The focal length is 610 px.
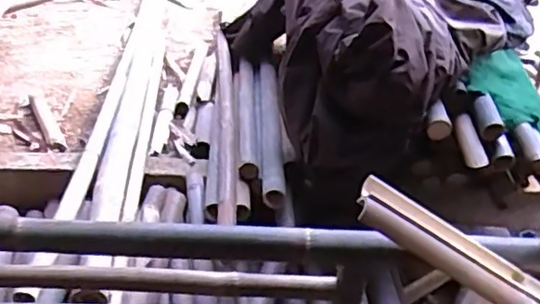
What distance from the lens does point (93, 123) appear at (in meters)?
2.14

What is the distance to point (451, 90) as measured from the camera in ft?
5.54

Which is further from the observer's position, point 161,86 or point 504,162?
point 161,86

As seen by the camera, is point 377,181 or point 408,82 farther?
point 408,82

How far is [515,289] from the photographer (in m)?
1.20

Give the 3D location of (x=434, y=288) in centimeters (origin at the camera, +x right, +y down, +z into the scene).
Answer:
(48.1, 39.8, 184.4)

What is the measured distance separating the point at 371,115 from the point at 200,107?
2.682 feet

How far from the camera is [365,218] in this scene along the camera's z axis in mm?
1151

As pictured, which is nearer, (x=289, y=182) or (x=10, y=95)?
(x=289, y=182)

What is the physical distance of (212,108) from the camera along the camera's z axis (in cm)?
222.3

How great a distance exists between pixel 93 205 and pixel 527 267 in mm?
1143

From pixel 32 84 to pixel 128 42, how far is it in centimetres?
47.2

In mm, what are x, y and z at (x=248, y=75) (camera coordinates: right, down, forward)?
(-85, -294, 2355)

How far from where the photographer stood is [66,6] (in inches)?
106.73

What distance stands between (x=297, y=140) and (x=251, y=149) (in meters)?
0.16

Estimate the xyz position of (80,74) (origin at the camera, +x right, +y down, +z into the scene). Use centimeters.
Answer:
(-73.7, -29.9, 233.6)

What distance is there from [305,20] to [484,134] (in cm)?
56.8

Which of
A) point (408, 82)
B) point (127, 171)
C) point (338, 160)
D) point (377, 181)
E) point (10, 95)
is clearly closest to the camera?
point (377, 181)

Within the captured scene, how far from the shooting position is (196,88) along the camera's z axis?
7.564 ft

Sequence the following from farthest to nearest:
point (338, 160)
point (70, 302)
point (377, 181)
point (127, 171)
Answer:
1. point (127, 171)
2. point (338, 160)
3. point (70, 302)
4. point (377, 181)

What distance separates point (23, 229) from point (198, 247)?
1.097ft

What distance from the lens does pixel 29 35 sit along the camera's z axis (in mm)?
2497

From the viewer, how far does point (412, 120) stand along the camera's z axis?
156.2cm
